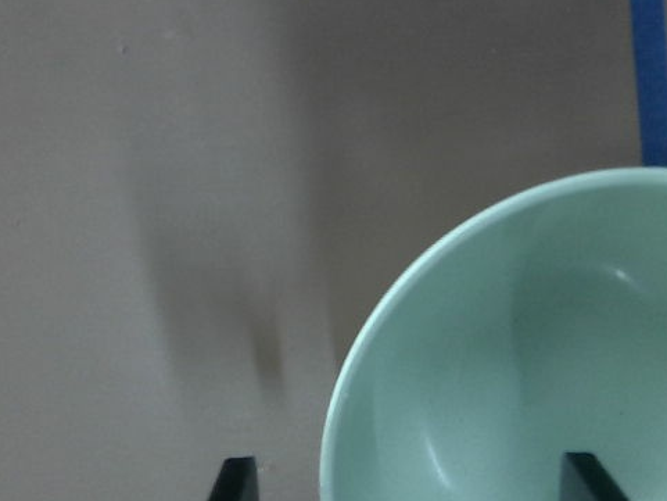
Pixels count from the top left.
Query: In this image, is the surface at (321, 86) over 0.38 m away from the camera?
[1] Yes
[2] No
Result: [2]
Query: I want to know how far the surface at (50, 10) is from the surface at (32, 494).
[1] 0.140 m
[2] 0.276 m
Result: [1]
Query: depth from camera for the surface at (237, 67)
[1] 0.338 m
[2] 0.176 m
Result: [2]
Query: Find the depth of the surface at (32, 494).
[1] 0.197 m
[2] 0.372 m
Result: [1]
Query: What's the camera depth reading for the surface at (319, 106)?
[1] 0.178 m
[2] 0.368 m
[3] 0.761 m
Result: [1]
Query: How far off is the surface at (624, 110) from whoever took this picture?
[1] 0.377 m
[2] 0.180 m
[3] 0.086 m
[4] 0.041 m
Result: [2]
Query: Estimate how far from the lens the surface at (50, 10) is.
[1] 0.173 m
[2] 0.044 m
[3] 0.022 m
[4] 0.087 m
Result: [1]
